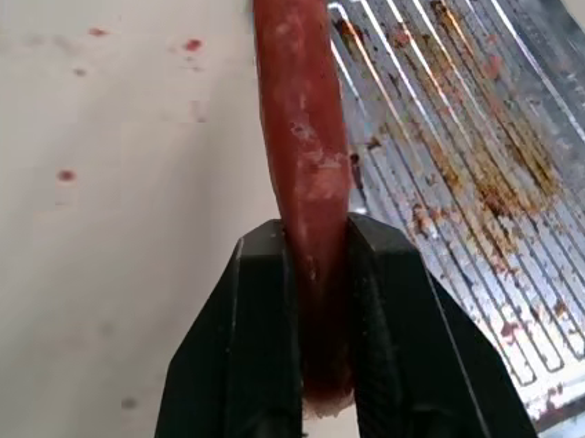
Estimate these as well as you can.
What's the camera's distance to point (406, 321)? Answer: ~0.067 m
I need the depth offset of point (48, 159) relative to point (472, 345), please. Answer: ~0.156 m
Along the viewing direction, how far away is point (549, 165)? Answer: ~0.231 m
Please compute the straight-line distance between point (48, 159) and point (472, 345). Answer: ~0.203 m
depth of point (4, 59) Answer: ~0.235 m
